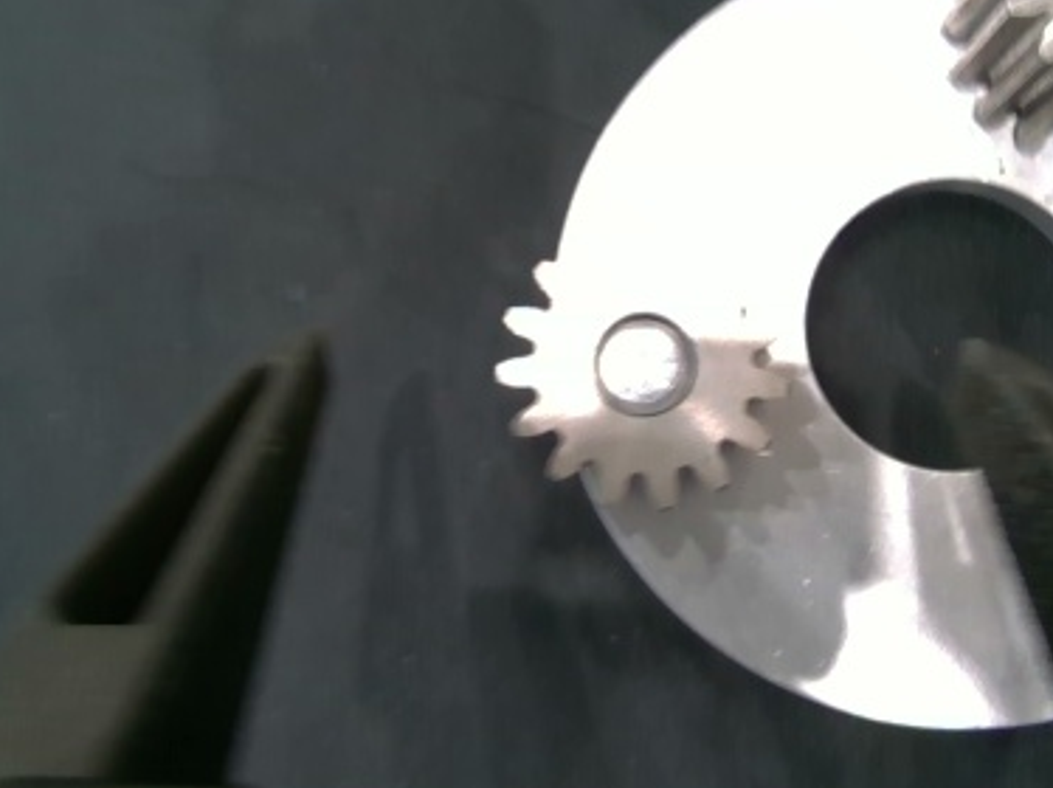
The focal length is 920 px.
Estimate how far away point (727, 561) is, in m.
0.165
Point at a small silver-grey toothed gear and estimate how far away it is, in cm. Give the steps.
Position in the image: (643, 389)
Edges: (516, 358), (756, 449)
Apparent size = √((756 - 516)² + (449 - 358)²) = 257 px
Actual size ≈ 4.4 cm
Distance = focal length × actual size / apparent size = 920 × 4.4 / 257 = 15.8 cm
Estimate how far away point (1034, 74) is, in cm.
15.2
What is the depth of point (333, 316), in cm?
17.7
